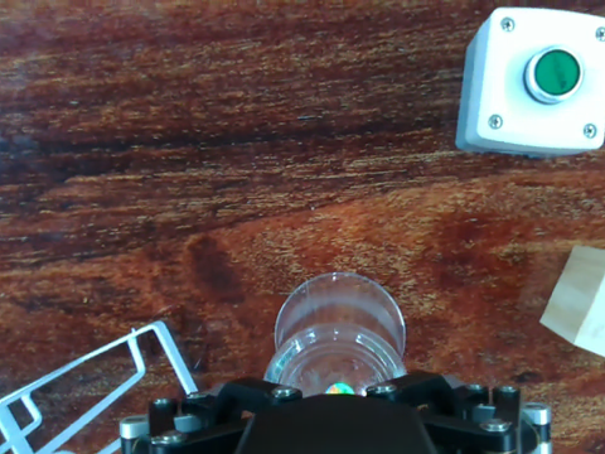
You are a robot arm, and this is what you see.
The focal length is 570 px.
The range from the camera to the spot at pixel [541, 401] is 0.395 m.
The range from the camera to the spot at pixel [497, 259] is 0.392 m.
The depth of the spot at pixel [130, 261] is 0.415 m.
